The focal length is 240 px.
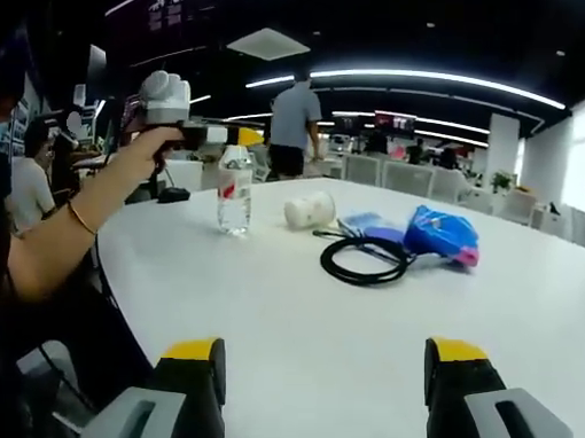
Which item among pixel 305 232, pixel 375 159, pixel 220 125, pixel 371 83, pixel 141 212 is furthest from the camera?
pixel 371 83

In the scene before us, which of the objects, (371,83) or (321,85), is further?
(321,85)

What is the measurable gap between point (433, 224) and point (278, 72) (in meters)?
5.395

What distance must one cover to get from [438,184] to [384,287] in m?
2.163

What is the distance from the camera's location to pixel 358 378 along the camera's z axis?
0.490 ft

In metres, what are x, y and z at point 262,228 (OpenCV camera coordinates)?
(-0.058, 0.018, 0.465)

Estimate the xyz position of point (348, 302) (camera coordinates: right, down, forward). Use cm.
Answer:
(6.0, 9.1, 25.0)

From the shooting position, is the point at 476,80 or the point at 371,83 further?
the point at 371,83

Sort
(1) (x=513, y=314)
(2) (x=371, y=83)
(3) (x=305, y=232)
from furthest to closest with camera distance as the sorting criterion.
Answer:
(2) (x=371, y=83) > (3) (x=305, y=232) > (1) (x=513, y=314)

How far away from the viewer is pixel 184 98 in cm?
28.5

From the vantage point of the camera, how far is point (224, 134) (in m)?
0.341

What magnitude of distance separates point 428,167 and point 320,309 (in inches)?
76.28

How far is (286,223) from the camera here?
51.2 centimetres

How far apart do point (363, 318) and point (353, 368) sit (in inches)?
2.73

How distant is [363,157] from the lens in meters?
2.514

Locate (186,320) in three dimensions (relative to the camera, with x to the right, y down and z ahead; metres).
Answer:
(-0.103, 0.094, 0.202)

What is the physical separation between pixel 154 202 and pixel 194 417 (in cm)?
70.3

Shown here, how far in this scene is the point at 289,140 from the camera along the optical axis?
212.8 centimetres

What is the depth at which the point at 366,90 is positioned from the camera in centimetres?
511.4

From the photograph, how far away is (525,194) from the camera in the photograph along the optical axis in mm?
1818

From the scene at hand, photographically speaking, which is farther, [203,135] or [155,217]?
[155,217]

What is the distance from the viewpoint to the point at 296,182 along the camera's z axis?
107.9cm

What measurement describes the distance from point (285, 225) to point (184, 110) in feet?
0.964
